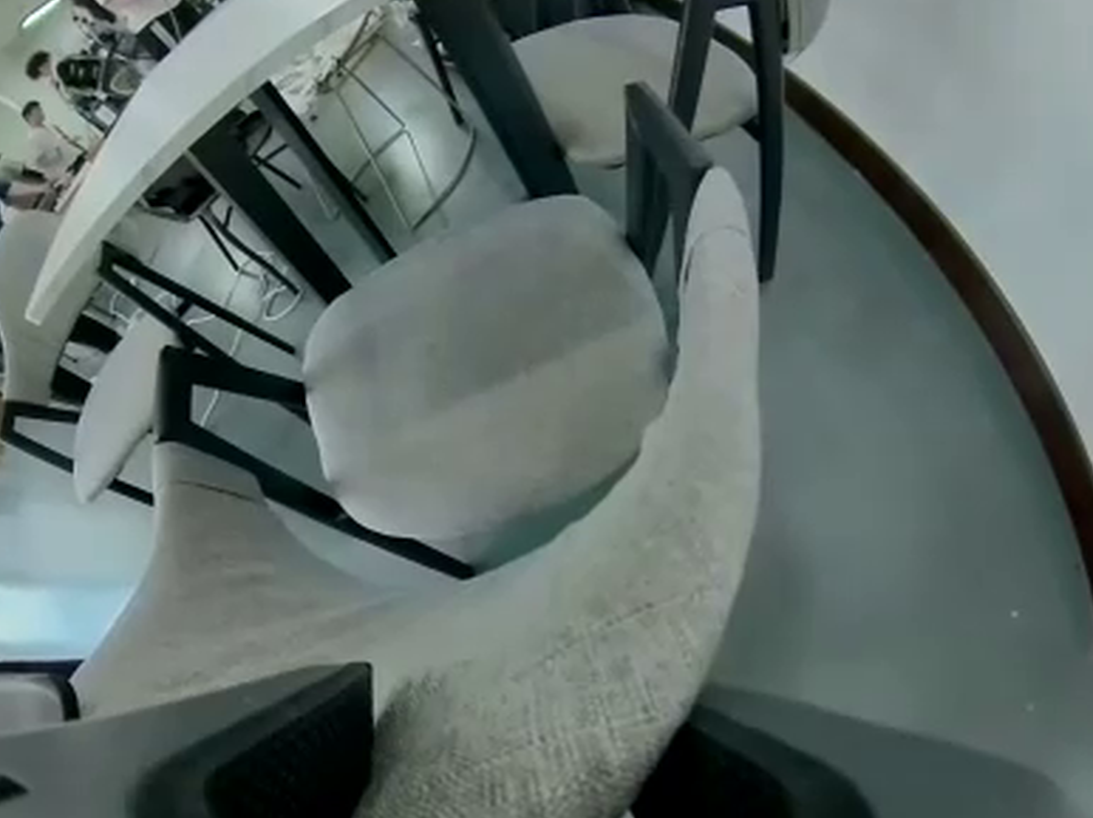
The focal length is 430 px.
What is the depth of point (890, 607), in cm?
58.4
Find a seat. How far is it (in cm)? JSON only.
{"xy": [482, 366], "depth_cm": 44.9}
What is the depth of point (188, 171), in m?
0.853
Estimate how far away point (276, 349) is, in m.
1.206
